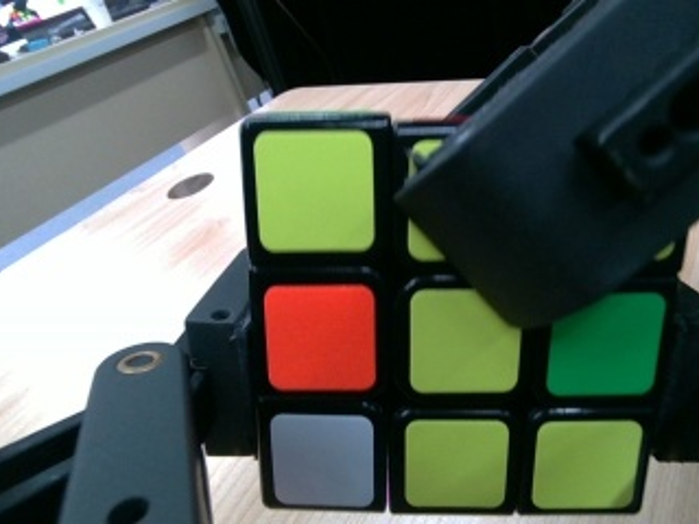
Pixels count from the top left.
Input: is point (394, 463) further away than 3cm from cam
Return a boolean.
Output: true
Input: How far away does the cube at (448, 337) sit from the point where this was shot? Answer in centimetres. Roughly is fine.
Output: around 7cm
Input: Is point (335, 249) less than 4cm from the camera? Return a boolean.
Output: false
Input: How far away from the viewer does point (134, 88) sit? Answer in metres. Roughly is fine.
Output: around 1.56m
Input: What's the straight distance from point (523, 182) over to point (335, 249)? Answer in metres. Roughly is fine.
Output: around 0.03m
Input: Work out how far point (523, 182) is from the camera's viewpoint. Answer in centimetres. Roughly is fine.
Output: around 6cm
